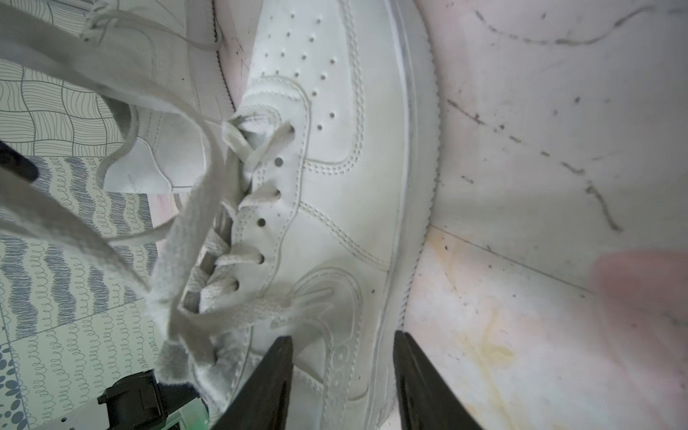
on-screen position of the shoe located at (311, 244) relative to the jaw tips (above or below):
Above.
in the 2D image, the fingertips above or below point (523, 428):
Above.
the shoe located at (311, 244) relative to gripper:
1.3 centimeters to the left, 3.1 centimeters up and 2.1 centimeters forward.
